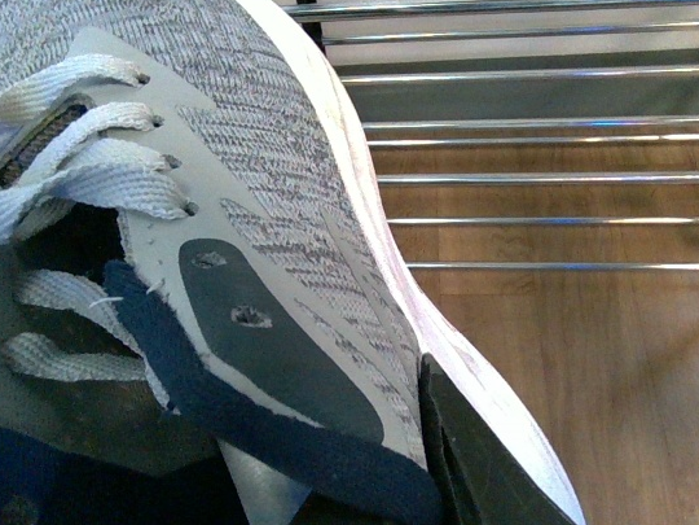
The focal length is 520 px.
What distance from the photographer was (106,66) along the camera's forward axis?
0.310ft

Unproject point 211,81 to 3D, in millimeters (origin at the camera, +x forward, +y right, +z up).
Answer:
(103, -27, 36)

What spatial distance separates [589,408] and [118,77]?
0.567 metres

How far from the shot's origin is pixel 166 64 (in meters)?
0.103

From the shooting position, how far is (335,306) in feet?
0.269

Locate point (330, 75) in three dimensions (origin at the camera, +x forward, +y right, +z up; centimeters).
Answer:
(14.7, -0.5, 5.3)

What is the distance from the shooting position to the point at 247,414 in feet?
0.197

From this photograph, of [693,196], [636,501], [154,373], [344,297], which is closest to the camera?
[154,373]

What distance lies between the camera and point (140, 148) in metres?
0.082

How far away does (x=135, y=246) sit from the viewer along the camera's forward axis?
0.236ft

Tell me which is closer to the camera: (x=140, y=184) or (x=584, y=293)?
(x=140, y=184)

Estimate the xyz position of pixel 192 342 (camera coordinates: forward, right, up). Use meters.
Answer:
(0.063, -0.019, -0.010)

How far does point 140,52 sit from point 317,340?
0.235ft

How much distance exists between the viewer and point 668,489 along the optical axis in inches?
19.61

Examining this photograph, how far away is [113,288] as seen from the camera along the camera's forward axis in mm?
71

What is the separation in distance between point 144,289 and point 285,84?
0.216ft

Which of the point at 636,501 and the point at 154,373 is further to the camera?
the point at 636,501

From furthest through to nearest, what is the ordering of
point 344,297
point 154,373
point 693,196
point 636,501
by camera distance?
point 693,196, point 636,501, point 344,297, point 154,373

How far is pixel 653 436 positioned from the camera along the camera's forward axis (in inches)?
20.44

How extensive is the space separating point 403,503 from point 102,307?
0.160 feet

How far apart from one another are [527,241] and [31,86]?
0.616 metres

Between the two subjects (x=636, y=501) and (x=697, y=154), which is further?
(x=697, y=154)
